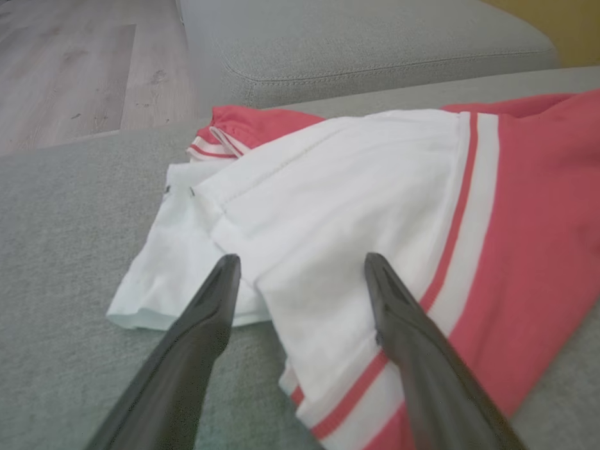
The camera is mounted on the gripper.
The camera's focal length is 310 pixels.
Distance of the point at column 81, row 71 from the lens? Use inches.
approx. 50.0 inches
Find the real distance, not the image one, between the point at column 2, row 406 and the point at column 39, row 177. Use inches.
approx. 5.5 inches
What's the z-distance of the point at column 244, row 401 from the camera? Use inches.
approx. 3.6 inches
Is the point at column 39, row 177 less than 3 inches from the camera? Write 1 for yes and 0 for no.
0
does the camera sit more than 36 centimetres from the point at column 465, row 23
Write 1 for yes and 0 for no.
1
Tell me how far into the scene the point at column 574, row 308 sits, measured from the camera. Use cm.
approx. 10.2 centimetres
